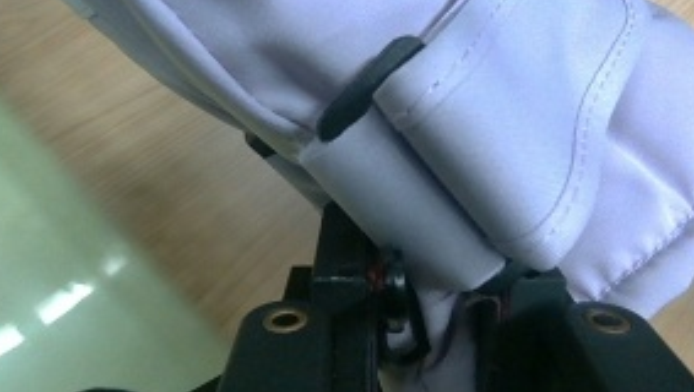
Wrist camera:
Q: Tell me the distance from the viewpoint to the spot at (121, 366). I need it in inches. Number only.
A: 8.1
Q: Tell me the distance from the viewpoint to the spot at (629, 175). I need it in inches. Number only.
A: 3.5
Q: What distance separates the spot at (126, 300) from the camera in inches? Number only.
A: 8.6
